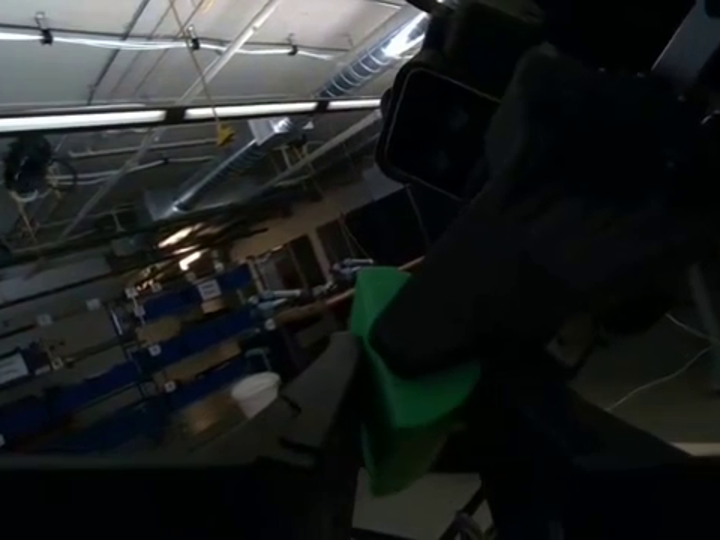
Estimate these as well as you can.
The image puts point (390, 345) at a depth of 0.09 meters.
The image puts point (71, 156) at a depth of 3.92 meters.
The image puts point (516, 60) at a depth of 0.16 meters.
